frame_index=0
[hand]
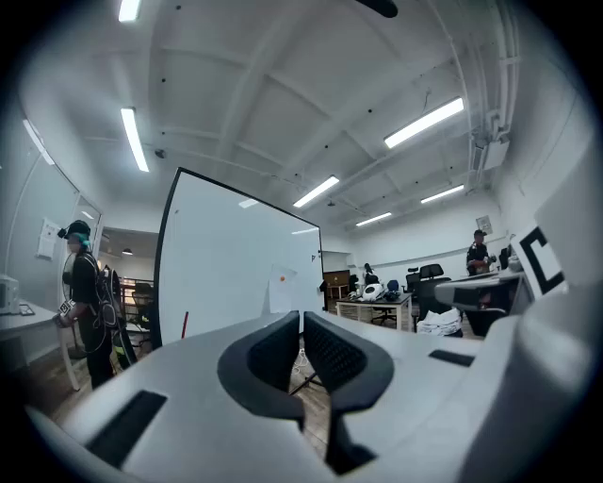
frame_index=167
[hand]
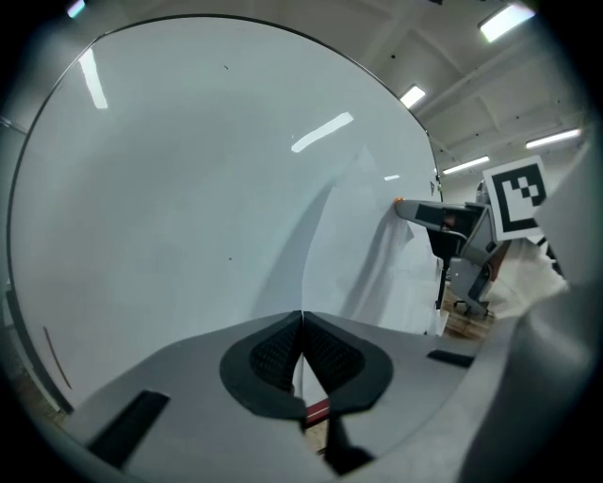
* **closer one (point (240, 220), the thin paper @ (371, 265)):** Point (240, 220)
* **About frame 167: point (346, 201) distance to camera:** 0.18 metres
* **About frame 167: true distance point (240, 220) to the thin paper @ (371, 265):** 0.18 metres
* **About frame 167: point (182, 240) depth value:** 0.10 metres
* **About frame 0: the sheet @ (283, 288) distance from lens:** 0.91 metres
